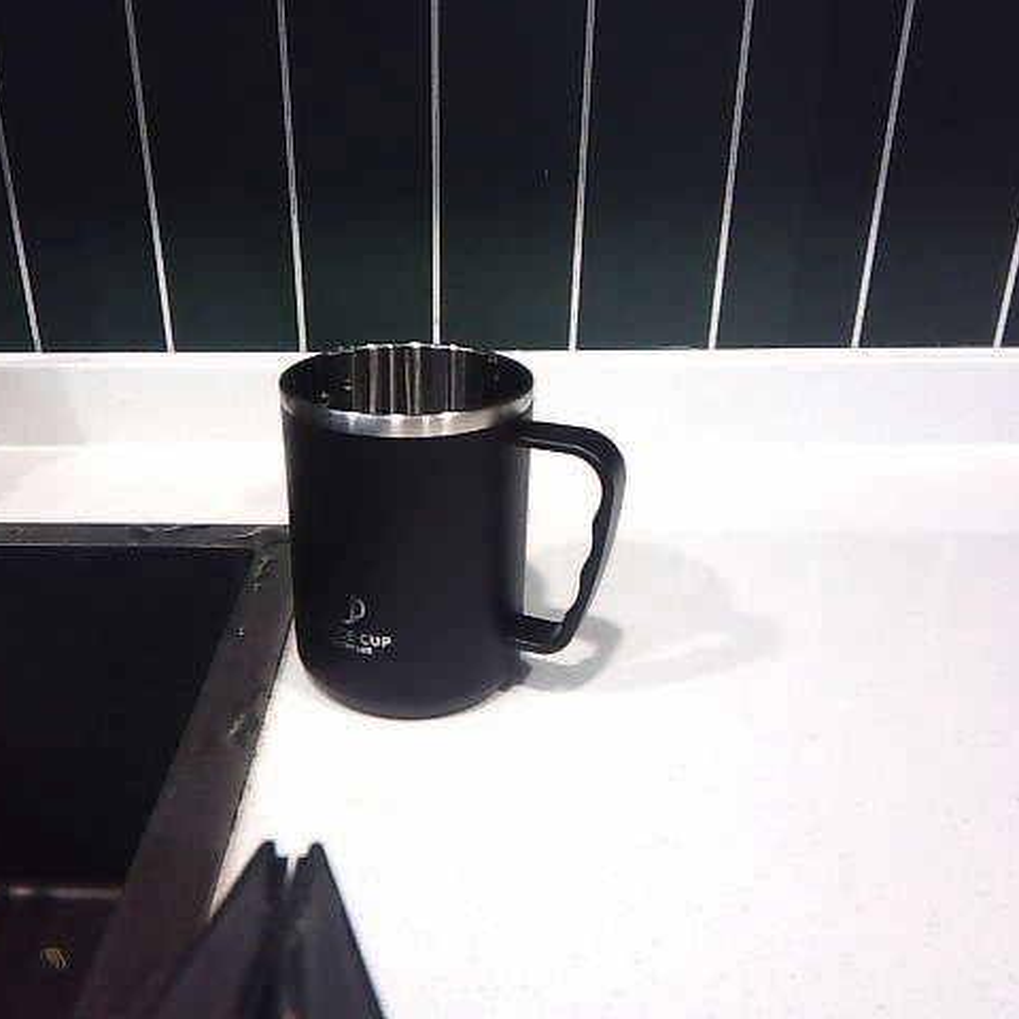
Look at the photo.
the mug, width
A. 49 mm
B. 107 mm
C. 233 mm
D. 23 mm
B. 107 mm
